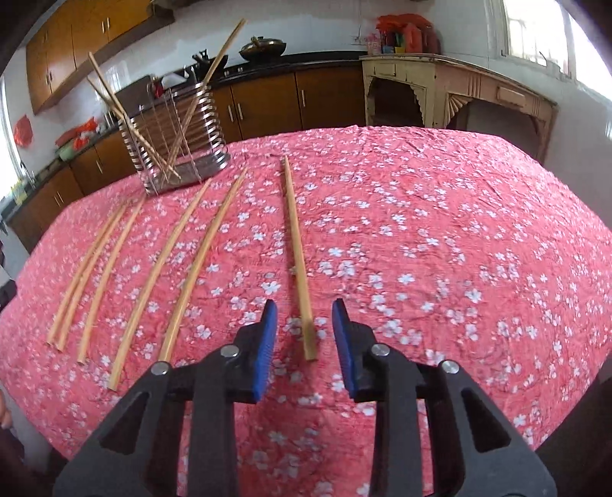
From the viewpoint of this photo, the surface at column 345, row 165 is 27.7cm away.
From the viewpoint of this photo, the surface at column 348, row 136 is 35.8cm away.
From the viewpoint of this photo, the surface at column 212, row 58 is 103.2cm away.
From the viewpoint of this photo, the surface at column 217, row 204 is 24.4cm away.
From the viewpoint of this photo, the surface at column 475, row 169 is 26.2cm away.
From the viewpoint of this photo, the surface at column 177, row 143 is 26.2cm away.
